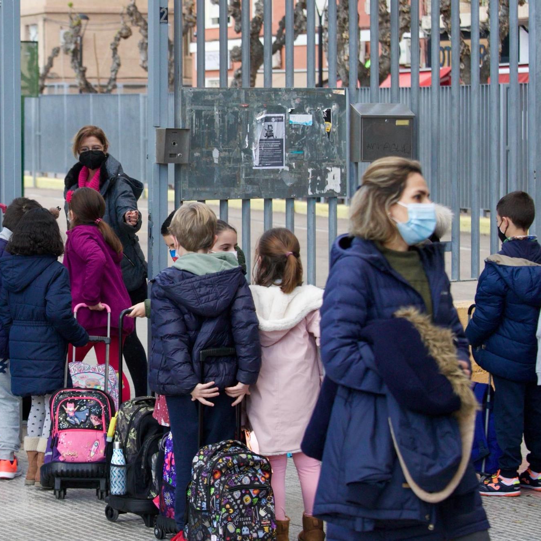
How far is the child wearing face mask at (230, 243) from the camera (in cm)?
966.6
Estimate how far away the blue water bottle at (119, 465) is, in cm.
978.5
